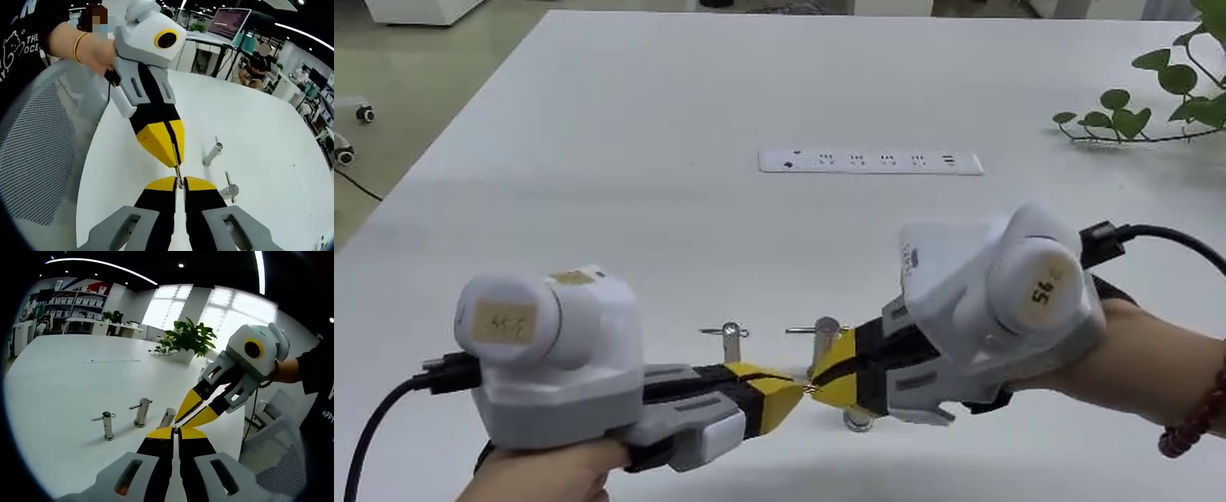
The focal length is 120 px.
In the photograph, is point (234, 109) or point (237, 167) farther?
point (234, 109)

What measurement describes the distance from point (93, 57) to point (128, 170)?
7.86 inches

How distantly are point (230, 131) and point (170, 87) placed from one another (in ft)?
0.752

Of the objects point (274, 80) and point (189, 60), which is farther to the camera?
point (274, 80)

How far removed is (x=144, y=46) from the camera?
0.378 ft

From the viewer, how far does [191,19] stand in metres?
3.225

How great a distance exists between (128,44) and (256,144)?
1.219ft

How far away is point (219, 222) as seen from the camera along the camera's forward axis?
0.142ft

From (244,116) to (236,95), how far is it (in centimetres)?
13.4

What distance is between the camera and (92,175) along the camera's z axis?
18.2 centimetres

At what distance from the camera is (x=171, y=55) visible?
0.145 m

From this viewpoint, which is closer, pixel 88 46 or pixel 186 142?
pixel 88 46

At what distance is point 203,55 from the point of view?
1.899 meters

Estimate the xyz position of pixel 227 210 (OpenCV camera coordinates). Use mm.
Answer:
(31, 45, 49)

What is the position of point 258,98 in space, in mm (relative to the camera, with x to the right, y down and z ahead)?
(454, -131, 491)

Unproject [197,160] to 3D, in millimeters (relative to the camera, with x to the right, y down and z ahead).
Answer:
(59, 70, 236)

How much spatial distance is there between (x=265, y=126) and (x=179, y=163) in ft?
1.340

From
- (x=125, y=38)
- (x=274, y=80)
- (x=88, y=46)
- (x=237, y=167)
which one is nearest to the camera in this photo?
(x=125, y=38)

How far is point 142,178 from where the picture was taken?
19.9 centimetres

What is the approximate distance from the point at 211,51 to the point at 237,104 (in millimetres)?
1728

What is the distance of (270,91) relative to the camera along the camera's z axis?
98.15 inches

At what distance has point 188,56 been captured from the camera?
5.687ft

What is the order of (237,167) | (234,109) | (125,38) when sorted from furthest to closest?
(234,109)
(237,167)
(125,38)
